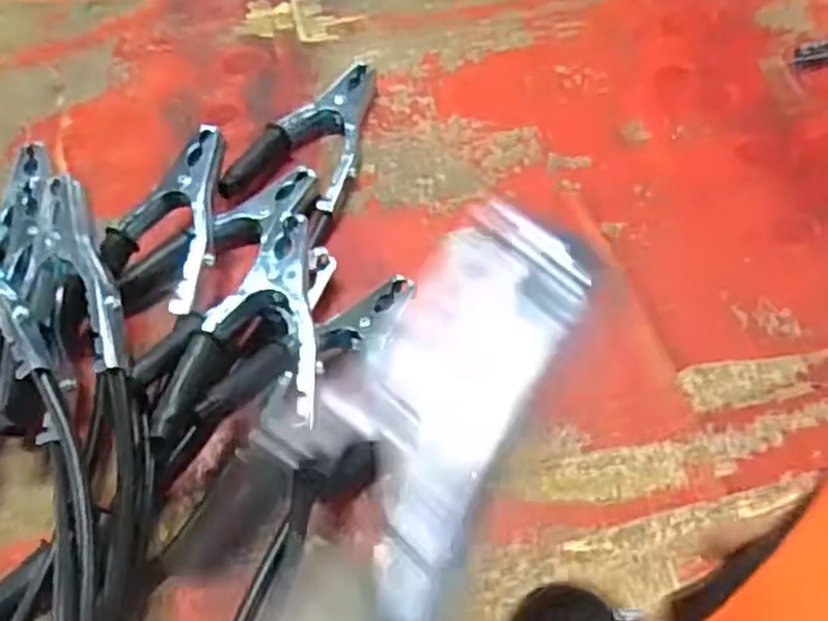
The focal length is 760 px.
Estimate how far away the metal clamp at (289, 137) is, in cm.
53.5
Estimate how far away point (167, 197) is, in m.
0.46
